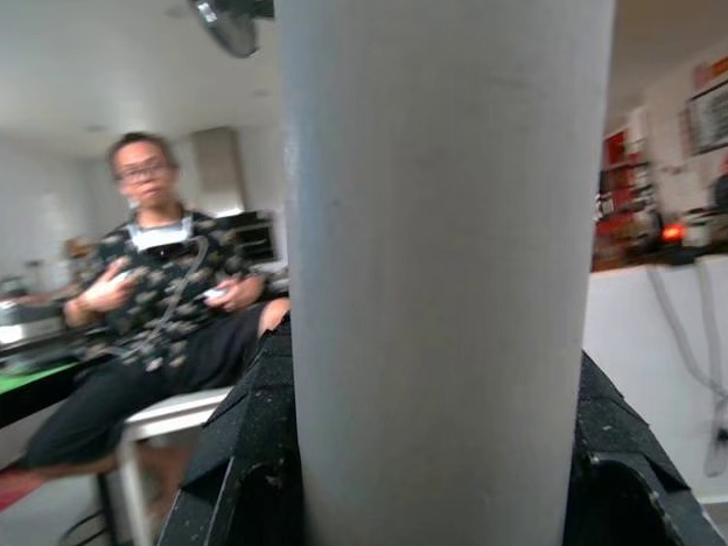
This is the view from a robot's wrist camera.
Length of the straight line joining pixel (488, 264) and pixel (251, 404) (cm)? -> Somewhere around 3.8 cm.
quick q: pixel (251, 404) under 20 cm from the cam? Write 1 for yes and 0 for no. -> 1
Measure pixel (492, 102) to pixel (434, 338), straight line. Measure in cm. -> Approximately 2.6 cm.
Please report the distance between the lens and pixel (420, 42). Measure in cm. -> The depth is 4.9 cm.
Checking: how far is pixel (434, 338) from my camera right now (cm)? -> 5.3 cm.
